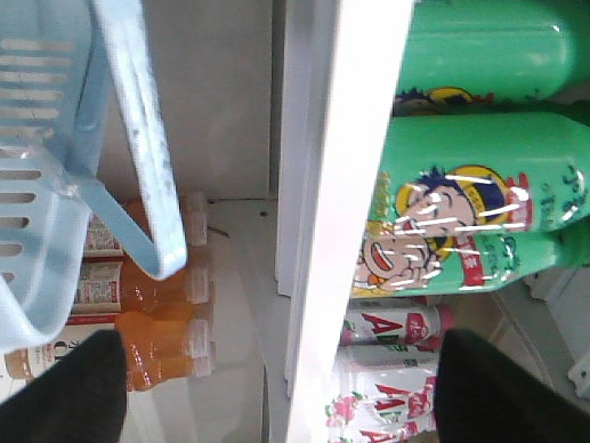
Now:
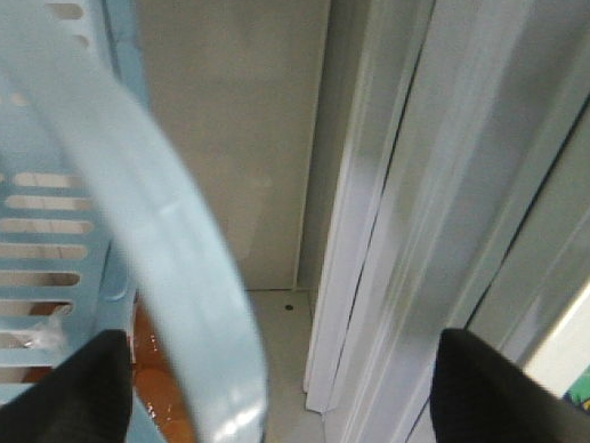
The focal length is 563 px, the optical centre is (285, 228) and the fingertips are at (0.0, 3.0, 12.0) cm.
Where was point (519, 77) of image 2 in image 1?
out of view
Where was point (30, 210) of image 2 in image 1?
[13, 66]
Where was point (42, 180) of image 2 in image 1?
[22, 45]
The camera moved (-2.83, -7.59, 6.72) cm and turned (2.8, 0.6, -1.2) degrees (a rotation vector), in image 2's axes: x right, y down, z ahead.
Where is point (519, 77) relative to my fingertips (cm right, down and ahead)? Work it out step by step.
In image 1: out of view, so can't triangulate
Depth ≈ 12.8 cm
Right of the camera = (x - centre x) * depth / focal length = (519 - 285) * 12.8 / 563 = 5.3 cm
Down from the camera = (y - centre y) * depth / focal length = (77 - 228) * 12.8 / 563 = -3.4 cm
Offset = (right, down, depth) - fingertips = (5.3, -3.4, 12.8) - (0.0, 3.0, 12.0) = (5.3, -6.4, 0.8) cm
Between the fingers? no
